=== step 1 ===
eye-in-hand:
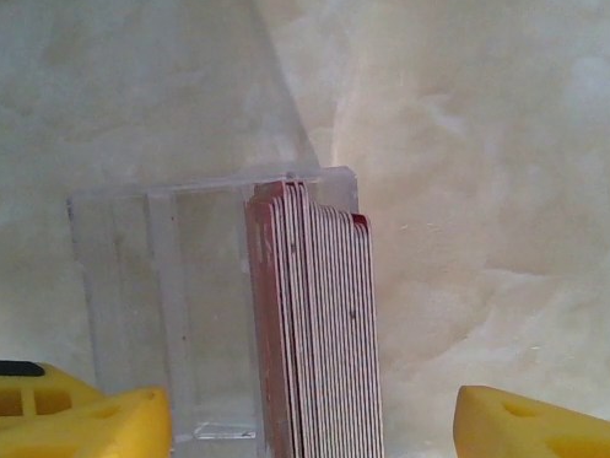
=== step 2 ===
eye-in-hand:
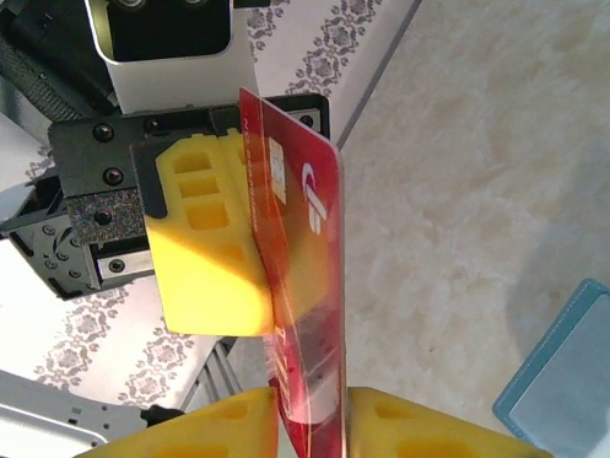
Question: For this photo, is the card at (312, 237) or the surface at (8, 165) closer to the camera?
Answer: card at (312, 237)

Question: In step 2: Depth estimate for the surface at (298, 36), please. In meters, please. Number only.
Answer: 0.775

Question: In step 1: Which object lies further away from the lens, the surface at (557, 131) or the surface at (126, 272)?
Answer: surface at (126, 272)

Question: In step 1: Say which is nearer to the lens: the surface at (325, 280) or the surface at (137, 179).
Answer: surface at (325, 280)

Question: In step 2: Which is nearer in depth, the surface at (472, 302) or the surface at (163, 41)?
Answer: surface at (163, 41)

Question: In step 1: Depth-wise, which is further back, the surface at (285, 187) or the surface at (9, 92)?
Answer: surface at (9, 92)

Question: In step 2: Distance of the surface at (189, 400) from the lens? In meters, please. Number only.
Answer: 0.800

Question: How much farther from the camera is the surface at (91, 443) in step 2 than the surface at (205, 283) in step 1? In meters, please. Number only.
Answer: 0.217

